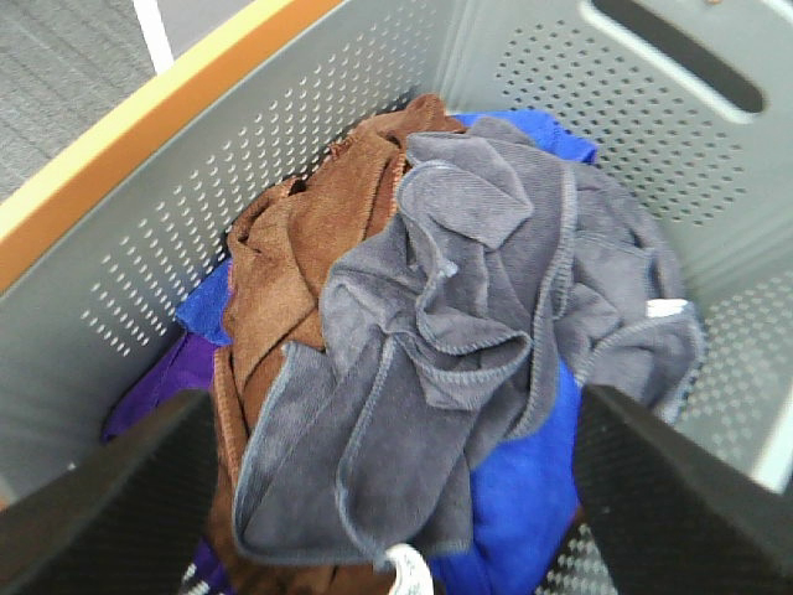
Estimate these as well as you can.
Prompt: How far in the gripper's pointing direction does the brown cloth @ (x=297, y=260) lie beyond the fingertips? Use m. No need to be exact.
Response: Still 0.21 metres.

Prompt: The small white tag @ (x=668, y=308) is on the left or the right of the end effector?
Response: Confirmed: right.

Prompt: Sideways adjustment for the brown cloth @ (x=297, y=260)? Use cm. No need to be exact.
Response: From here, 5 centimetres left.

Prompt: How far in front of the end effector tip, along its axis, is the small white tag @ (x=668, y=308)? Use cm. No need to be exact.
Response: Approx. 23 centimetres.

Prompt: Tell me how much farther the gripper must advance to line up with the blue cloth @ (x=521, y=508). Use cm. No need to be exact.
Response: 13 centimetres.

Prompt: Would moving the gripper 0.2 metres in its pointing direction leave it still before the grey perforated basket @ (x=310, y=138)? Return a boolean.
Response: true

